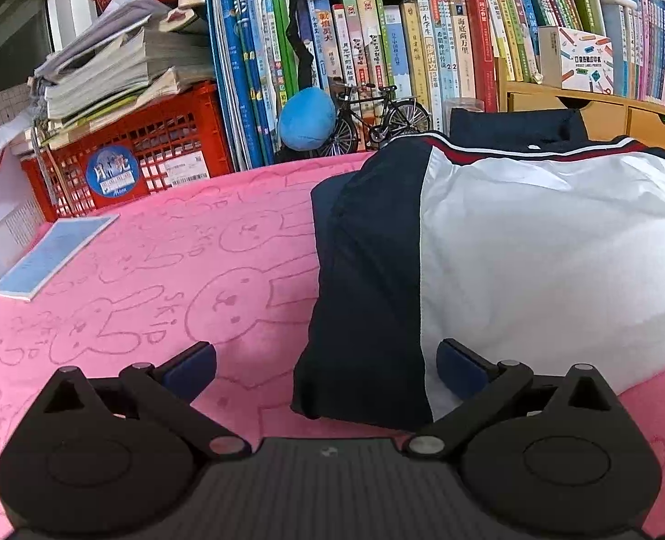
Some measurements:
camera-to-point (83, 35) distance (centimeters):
25.2
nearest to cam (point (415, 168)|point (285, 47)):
point (415, 168)
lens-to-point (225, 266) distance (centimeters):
24.6
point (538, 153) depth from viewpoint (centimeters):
27.8
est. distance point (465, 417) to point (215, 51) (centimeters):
41.4
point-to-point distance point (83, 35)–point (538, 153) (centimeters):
53.6
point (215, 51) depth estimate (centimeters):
31.8
